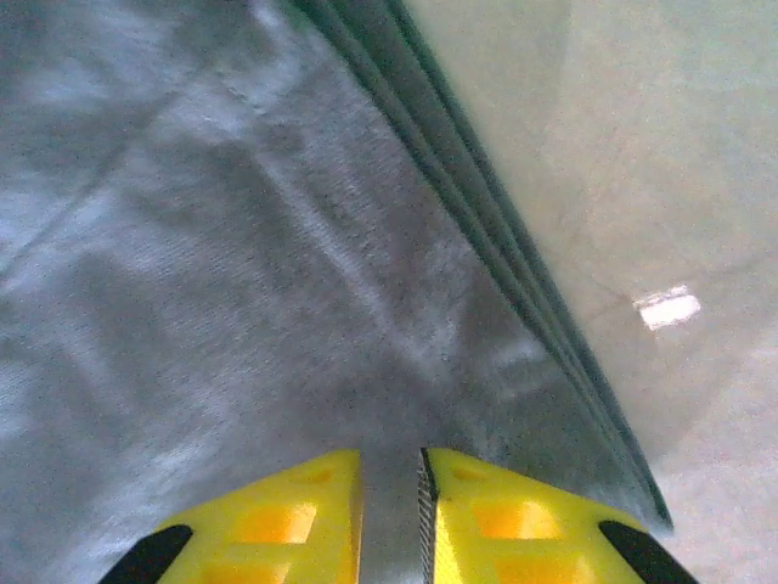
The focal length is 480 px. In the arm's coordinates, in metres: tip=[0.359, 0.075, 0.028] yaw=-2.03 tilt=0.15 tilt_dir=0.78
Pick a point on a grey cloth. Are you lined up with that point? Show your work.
Grey cloth: pixel (244, 292)
Spot straight below the gripper: (398, 435)
Error right in the image ≈ -0.030 m
Error up in the image ≈ 0.032 m
Image right, in the arm's axes = (cos(yaw), sin(yaw)) = (cos(-2.03), sin(-2.03)) = (-0.443, -0.896)
Image up, in the arm's axes = (-sin(yaw), cos(yaw)) = (0.896, -0.443)
Move = error right · image right + error up · image up = -0.030 · (-0.443, -0.896) + 0.032 · (0.896, -0.443) = (0.042, 0.013) m
Goal = tip + move = (0.359, 0.075) + (0.042, 0.013) = (0.401, 0.088) m
Distance to move = √(0.042² + 0.013²) = 0.044 m
Lined up (within 0.02 m)? 0.044 ≥ 0.02, so no
